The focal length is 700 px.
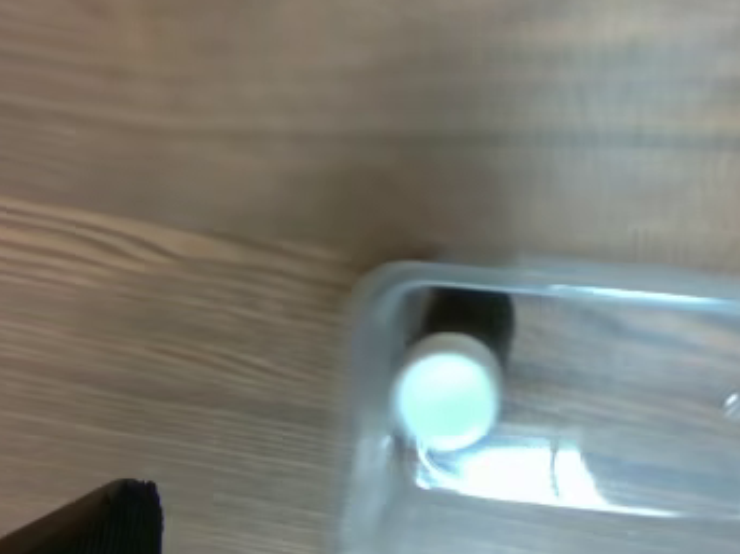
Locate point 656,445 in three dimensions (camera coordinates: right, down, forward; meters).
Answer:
(0.130, 0.077, 0.302)

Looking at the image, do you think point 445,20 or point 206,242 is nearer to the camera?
point 445,20

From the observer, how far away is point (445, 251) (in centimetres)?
30.3

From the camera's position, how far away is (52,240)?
32.8 centimetres

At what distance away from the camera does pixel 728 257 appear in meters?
0.283

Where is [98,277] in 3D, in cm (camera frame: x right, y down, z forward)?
(-11.6, 0.0, 32.8)

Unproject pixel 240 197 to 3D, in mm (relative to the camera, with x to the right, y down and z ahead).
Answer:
(-53, -34, 312)

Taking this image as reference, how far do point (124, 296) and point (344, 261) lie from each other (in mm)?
98

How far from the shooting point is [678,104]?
27.6 centimetres

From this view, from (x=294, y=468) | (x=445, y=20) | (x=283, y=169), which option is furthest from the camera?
(x=294, y=468)

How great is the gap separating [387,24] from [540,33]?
0.207 ft

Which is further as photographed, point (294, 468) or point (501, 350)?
point (294, 468)

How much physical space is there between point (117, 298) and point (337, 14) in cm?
15.5

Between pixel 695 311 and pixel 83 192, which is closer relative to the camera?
pixel 695 311

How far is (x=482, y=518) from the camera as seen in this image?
0.321 m

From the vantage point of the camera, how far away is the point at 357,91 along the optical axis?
29.7cm

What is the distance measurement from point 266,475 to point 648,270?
0.642 ft

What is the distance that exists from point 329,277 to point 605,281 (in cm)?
12.0

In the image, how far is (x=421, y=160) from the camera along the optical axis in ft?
0.976

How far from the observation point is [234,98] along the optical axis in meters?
0.305

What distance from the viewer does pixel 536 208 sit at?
0.962ft

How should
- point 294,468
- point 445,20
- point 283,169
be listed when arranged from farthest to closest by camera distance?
point 294,468 > point 283,169 > point 445,20

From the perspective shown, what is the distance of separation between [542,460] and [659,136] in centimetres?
15.3
